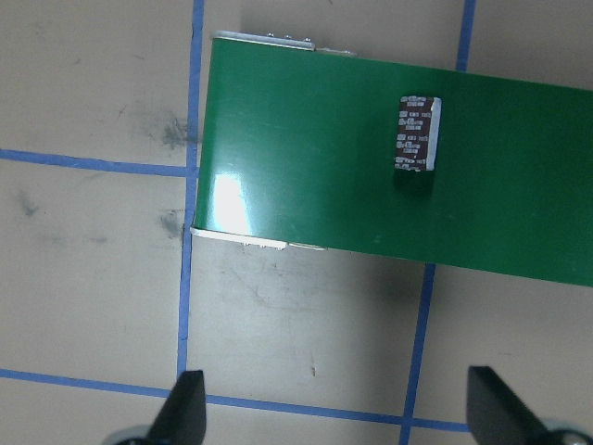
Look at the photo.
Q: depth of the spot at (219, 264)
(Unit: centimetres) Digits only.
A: 42.8
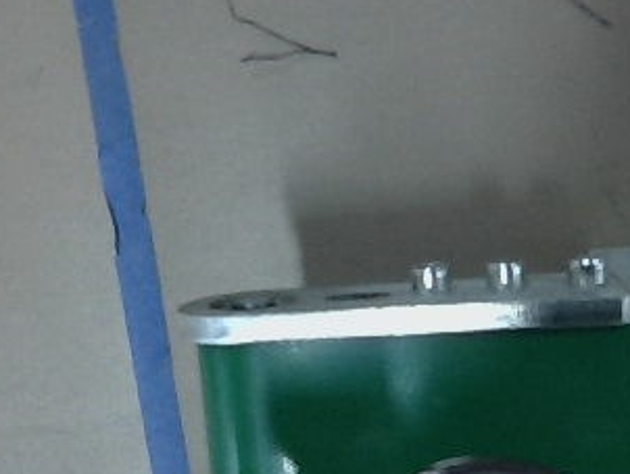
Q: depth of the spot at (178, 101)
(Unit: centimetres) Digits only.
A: 24.4
